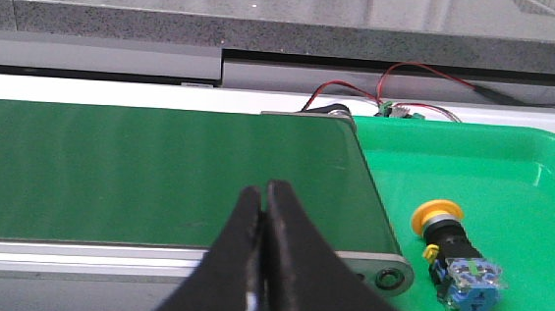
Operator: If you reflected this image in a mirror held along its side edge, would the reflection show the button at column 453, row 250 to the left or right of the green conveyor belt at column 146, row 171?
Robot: left
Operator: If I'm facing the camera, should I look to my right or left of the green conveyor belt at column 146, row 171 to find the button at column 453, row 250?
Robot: left
